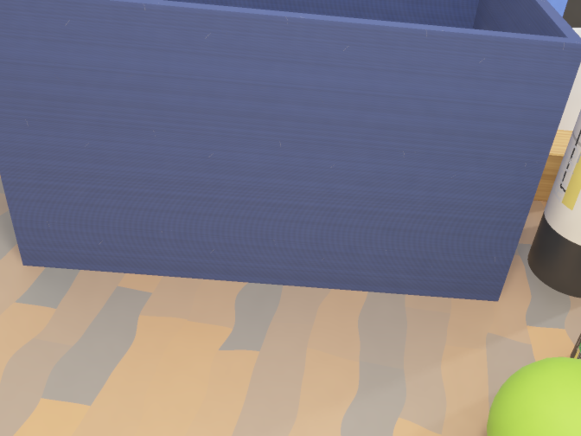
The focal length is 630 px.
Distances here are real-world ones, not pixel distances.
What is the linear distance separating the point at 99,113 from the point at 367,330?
19.2 centimetres

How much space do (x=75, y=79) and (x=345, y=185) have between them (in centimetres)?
15.1

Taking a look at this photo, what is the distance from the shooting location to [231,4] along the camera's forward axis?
0.487 metres

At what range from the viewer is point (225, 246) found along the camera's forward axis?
38.0 centimetres

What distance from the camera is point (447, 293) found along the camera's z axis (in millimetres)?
393

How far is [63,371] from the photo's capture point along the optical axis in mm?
334

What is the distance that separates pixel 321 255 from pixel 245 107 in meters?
0.106

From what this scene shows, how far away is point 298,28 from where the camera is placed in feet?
0.982

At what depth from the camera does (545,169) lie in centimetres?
47.5

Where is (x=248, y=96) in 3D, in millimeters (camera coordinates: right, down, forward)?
(-21, -62, 322)

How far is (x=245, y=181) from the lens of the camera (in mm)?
352

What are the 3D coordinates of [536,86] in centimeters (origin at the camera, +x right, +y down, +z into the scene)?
(12.4, -6.6, 30.9)

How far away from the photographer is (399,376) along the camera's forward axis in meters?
0.341

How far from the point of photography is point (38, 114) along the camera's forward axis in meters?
0.335

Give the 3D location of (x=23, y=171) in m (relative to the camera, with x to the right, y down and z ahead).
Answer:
(-0.148, -0.026, 0.357)
